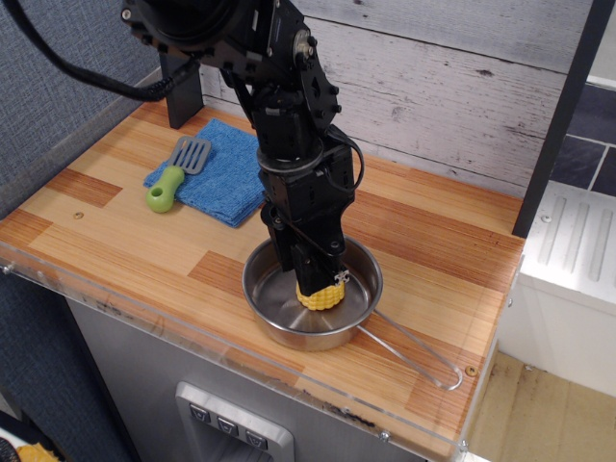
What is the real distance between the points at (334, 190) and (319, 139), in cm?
3.4
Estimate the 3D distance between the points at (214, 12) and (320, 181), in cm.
14.8
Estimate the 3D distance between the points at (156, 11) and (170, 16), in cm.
0.6
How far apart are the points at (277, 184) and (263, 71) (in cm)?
8.8
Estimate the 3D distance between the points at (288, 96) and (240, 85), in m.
0.027
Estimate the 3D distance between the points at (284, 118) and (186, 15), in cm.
10.7
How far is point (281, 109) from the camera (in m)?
0.312
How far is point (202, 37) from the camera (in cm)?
23.0
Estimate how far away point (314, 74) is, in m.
0.305
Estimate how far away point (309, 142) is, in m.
0.335
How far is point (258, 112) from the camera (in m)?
0.319
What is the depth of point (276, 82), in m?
0.296
